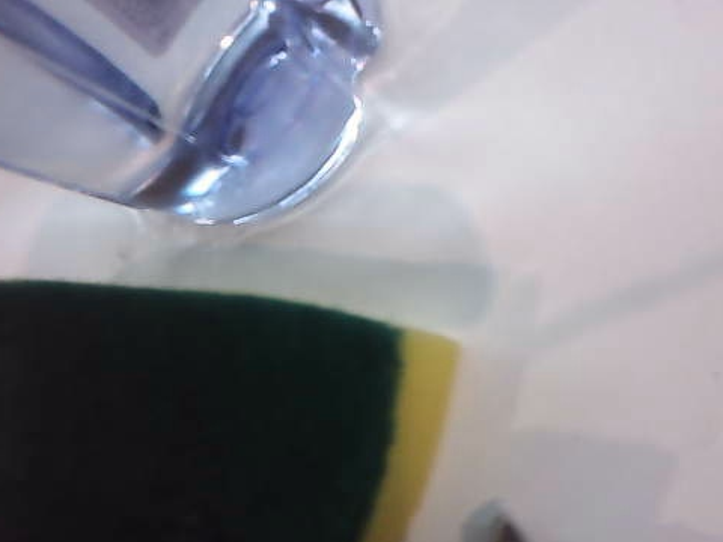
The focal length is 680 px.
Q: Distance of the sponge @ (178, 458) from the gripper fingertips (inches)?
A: The gap is 1.1 in.
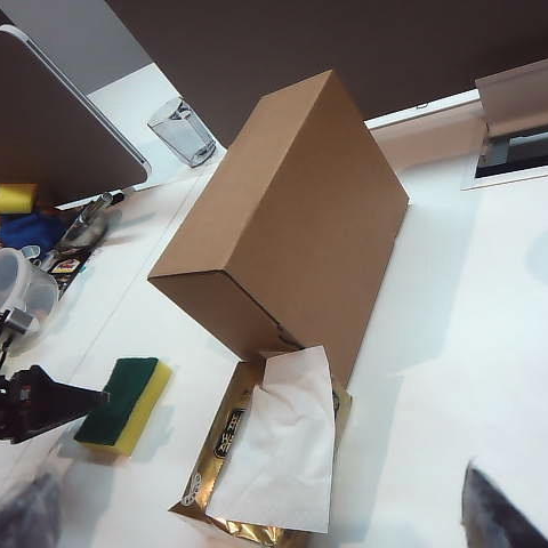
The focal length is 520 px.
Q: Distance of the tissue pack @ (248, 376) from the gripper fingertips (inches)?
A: The gap is 14.0 in.
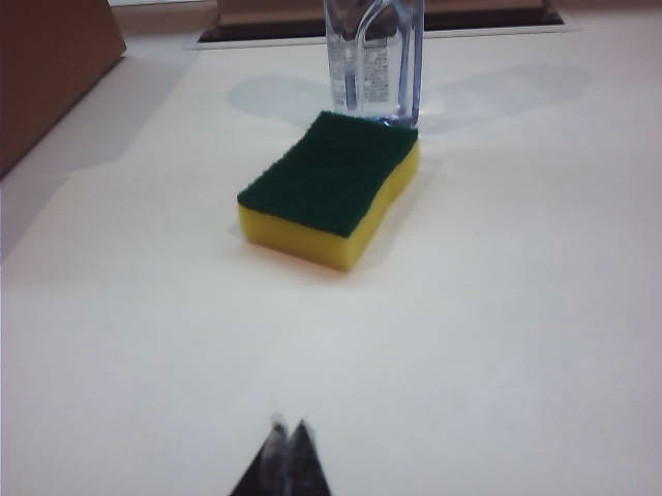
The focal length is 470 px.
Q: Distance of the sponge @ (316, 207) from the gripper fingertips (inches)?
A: The gap is 6.4 in.
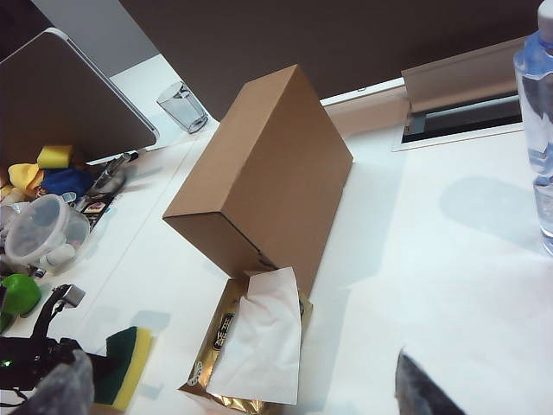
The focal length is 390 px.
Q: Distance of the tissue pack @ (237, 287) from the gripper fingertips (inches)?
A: The gap is 14.6 in.
